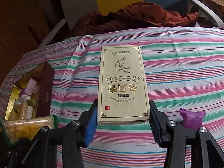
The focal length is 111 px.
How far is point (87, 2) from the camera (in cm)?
79.0
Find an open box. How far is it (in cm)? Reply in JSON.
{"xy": [46, 89], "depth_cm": 27.7}
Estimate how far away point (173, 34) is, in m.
0.341
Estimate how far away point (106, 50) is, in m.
0.141
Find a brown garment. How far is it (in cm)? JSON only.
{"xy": [138, 17], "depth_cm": 46.8}
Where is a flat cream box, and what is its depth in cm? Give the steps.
Location: (123, 84)
Opposite edges: (98, 84), (146, 84)
Size in pixels = 146 - 98 = 48 px
Real size ~ 5.2 cm
Distance = focal length * real size / size in pixels = 111 * 5.2 / 48 = 12.0 cm
